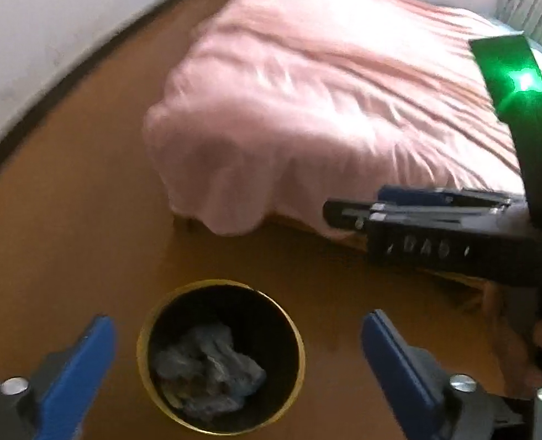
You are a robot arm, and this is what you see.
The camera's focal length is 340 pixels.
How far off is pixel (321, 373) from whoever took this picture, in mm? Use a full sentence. The distance from the camera to pixel (321, 373) is 733 mm.
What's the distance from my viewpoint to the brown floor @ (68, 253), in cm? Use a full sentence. From where the picture was taken, the brown floor @ (68, 253) is about 71.4 cm away.
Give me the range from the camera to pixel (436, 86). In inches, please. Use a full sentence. From the lens, pixel (436, 86) is about 35.6 in away.
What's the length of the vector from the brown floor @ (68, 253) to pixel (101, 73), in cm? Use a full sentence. Taking depth into account, the brown floor @ (68, 253) and pixel (101, 73) are 83.9 cm apart.
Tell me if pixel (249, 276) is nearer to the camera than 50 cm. No
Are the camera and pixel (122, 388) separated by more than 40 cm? Yes
